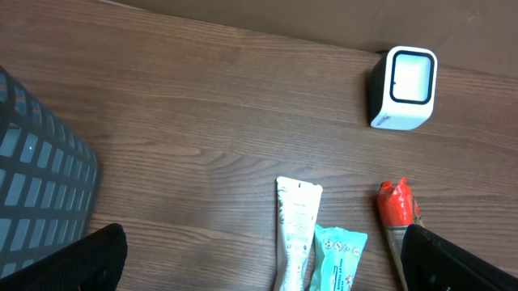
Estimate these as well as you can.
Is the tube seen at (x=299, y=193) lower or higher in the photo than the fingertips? Higher
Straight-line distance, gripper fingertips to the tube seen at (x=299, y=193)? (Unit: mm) Around 333 mm
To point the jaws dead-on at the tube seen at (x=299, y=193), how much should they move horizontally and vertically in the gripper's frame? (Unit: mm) 63 mm to the right; 180 mm down
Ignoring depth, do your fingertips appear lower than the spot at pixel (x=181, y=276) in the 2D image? No
